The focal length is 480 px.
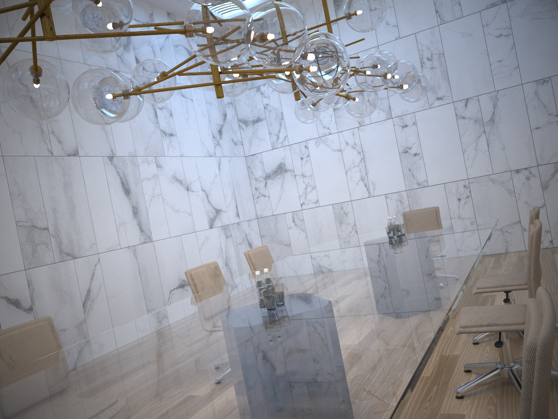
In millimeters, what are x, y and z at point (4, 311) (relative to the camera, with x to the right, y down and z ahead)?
(-2811, 1047, 4951)

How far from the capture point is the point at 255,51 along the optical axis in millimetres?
2119

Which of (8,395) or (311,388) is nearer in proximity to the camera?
(311,388)

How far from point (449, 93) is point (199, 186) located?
4.36m

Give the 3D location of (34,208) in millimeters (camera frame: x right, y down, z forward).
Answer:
(-2750, -9, 5438)

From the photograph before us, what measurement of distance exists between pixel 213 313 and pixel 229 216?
19.5 ft

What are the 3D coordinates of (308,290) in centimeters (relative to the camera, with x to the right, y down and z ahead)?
(18, 51, 306)

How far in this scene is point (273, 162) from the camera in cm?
934

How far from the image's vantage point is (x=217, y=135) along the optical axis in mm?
8896

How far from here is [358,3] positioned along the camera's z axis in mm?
3144

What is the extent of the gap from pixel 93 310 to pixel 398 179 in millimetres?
5198

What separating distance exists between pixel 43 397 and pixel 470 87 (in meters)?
7.43

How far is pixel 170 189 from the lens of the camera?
295 inches

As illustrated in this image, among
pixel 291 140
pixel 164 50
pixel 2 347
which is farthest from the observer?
pixel 291 140

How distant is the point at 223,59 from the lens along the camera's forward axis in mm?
1957

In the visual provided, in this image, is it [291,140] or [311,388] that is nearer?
[311,388]

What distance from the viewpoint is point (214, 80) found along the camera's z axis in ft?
8.76

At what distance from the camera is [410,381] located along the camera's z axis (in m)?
1.37

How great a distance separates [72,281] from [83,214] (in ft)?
2.77

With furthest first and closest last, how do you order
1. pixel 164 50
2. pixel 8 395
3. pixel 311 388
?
pixel 164 50, pixel 8 395, pixel 311 388

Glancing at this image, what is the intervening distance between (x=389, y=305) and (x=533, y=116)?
6.23 metres

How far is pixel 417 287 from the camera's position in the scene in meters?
2.55

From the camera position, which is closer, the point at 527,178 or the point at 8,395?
the point at 8,395
